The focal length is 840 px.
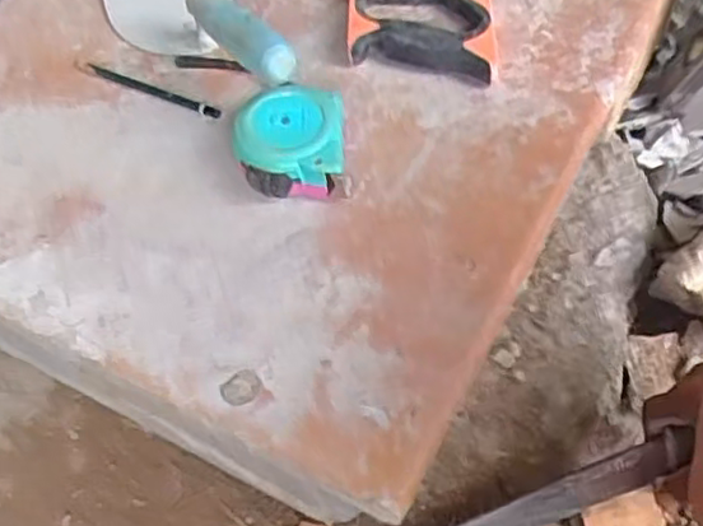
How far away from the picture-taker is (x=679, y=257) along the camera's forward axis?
0.652m

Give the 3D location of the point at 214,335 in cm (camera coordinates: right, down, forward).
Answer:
(-8.5, 4.5, 52.3)

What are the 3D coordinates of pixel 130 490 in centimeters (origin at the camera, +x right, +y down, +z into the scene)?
(-16.2, 16.7, 61.9)

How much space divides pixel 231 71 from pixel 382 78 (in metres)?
0.115

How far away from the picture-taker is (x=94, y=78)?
65.0 centimetres

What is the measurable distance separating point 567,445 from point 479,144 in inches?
9.08

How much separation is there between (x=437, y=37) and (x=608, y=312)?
0.824ft

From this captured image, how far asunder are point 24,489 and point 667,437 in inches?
18.10

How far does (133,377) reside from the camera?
51.2cm

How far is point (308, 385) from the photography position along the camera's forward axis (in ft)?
1.649

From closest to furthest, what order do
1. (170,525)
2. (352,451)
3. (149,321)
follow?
(352,451)
(149,321)
(170,525)

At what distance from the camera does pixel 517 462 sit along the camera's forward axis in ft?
2.006

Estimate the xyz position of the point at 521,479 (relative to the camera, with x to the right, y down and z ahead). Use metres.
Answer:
(0.124, 0.158, 0.610)

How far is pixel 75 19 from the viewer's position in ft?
2.296

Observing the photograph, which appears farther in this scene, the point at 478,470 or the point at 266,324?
the point at 478,470

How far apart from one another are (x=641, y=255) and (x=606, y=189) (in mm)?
71

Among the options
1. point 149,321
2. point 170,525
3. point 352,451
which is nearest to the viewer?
point 352,451

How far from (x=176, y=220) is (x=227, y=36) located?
0.130 meters

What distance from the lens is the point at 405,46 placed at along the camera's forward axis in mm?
635

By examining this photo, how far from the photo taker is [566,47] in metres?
0.650

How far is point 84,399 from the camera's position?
2.142 ft

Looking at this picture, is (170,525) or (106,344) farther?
(170,525)
